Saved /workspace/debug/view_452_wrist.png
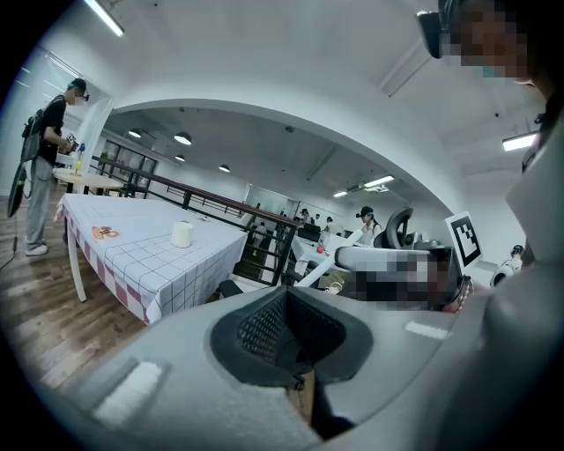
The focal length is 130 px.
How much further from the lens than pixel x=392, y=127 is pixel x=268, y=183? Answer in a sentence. From the camera, pixel x=268, y=183 is more distant than pixel x=392, y=127 by 420.6 cm.
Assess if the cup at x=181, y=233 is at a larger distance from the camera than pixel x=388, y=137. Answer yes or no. no
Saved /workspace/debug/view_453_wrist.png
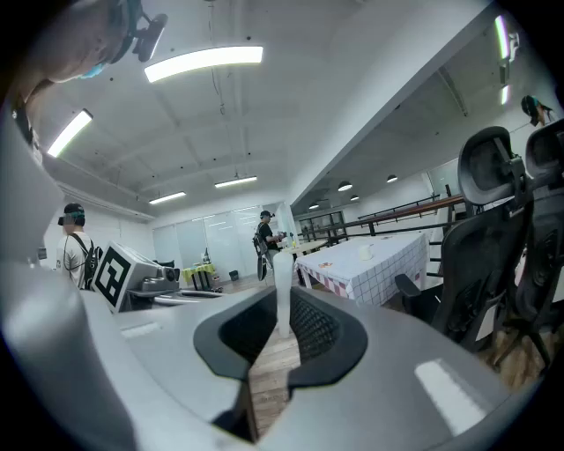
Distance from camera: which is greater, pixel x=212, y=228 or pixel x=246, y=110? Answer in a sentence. As for pixel x=212, y=228 and pixel x=246, y=110, the farther away is pixel x=212, y=228.
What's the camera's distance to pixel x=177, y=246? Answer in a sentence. The range from the camera to pixel x=177, y=246 is 397.0 cm.
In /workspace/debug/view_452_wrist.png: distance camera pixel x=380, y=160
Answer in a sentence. The z-distance from the camera to pixel x=380, y=160 is 139.9 cm.
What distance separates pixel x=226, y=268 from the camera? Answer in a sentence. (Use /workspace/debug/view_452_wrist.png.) The camera is separated from pixel x=226, y=268 by 82.1 cm.
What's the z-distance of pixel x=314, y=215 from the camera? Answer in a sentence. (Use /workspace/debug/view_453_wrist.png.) The scene depth at pixel x=314, y=215 is 635.2 cm.
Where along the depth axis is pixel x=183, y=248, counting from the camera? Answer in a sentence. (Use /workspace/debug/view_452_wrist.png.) By my estimate, pixel x=183, y=248 is 47.3 cm from the camera.
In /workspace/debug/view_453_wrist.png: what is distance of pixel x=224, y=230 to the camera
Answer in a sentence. The depth of pixel x=224, y=230 is 440.6 cm.
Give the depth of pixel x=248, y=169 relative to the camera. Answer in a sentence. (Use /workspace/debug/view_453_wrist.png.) From the lens, pixel x=248, y=169 is about 438.4 cm away.
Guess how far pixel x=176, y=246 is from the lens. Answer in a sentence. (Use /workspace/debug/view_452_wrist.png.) Relative to the camera, pixel x=176, y=246 sits at a depth of 45.8 cm.
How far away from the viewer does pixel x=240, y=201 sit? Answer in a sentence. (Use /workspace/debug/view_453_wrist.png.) The estimated depth of pixel x=240, y=201 from the camera is 458.3 cm.
